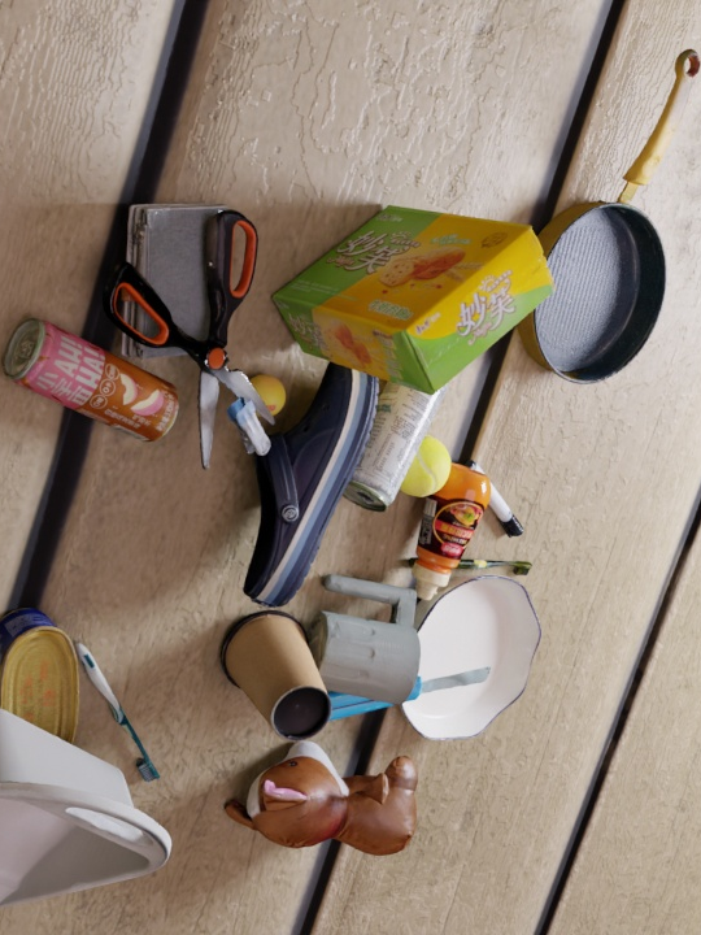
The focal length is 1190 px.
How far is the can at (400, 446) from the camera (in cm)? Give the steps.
Edges: (413, 388), (370, 509)
Physical span across the view ≈ 12.8 cm
Span in pixels = √((413 − 370)² + (509 − 388)²) = 128 px
Depth = focal length × physical span ÷ span in pixels = 1190 × 12.8 ÷ 128 = 119.0 cm
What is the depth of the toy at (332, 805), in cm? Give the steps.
Edges: (224, 805), (416, 821)
Physical span across the view ≈ 20.6 cm
Span in pixels = √((416 − 224)² + (821 − 805)²) = 193 px
Depth = focal length × physical span ÷ span in pixels = 1190 × 20.6 ÷ 193 = 127.0 cm
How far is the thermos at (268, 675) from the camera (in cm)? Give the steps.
Edges: (249, 614), (297, 741)
Physical span across the view ≈ 13.3 cm
Span in pixels = √((297 − 249)² + (741 − 614)²) = 136 px
Depth = focal length × physical span ÷ span in pixels = 1190 × 13.3 ÷ 136 = 116.4 cm
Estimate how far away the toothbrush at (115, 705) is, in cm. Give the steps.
Edges: (79, 643), (152, 781)
Physical span across the view ≈ 15.1 cm
Span in pixels = √((152 − 79)² + (781 − 643)²) = 156 px
Depth = focal length × physical span ÷ span in pixels = 1190 × 15.1 ÷ 156 = 115.2 cm
